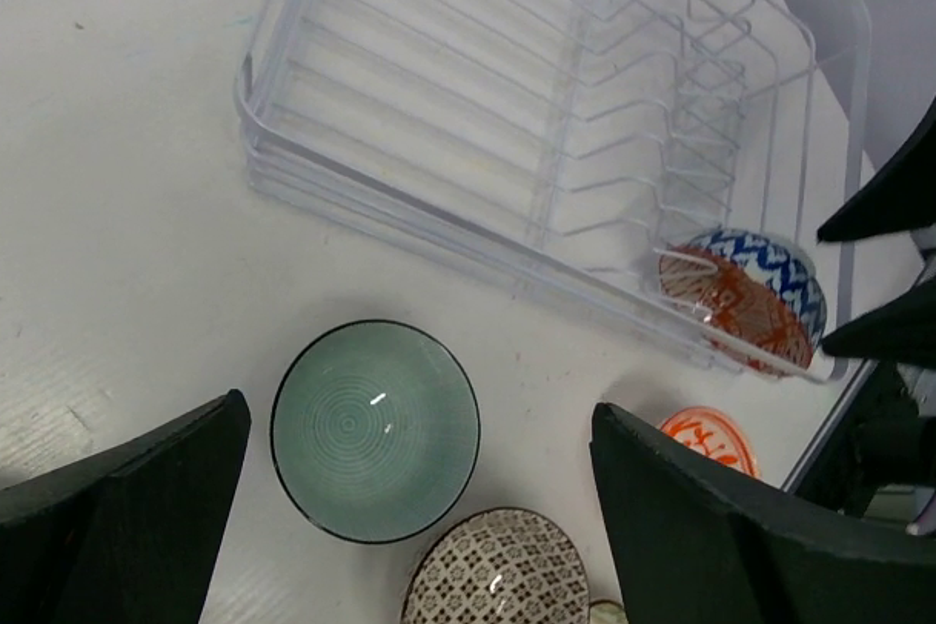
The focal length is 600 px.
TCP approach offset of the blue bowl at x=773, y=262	185 mm
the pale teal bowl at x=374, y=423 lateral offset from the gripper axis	Left: 34 mm
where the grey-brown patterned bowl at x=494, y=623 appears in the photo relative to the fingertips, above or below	Below
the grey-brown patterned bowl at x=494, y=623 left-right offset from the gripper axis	Right: 36 mm
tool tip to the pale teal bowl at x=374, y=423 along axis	101 mm
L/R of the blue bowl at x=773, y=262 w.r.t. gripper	Right
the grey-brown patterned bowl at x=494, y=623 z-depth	342 mm
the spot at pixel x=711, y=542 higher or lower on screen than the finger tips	Lower
